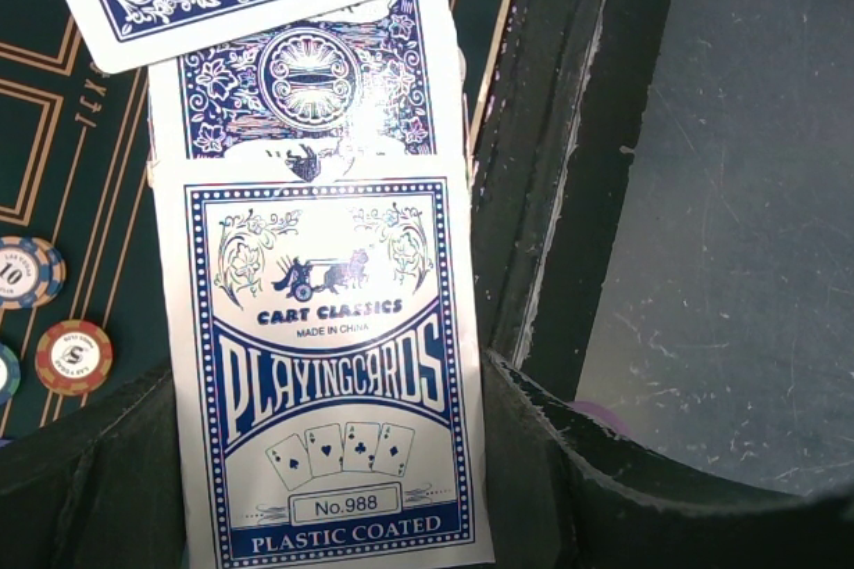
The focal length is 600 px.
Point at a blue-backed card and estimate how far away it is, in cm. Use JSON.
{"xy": [321, 92], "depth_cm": 11.9}
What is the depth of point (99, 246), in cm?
35.2
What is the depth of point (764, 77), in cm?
43.7
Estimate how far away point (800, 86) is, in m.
0.443
